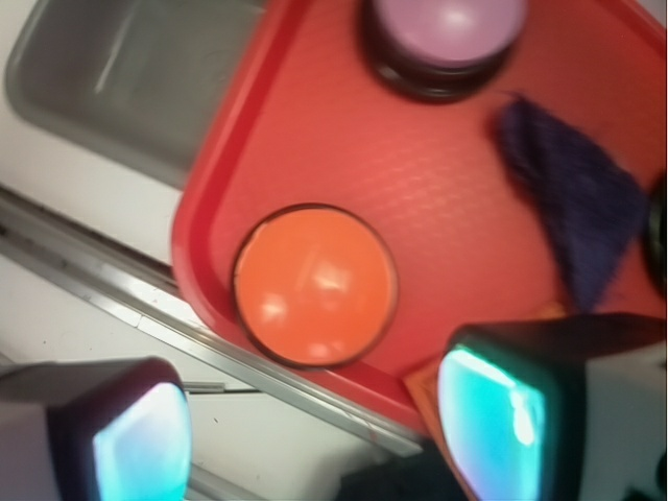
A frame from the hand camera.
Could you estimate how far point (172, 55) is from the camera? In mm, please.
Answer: Its depth is about 197 mm.
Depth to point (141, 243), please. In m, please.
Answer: Point (141, 243) sits about 0.202 m away.
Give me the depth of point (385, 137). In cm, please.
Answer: Point (385, 137) sits about 19.1 cm away.
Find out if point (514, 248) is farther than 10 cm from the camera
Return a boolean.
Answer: True
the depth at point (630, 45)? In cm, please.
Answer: 17.9 cm or so.
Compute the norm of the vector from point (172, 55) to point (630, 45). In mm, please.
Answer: Around 277 mm, point to point.
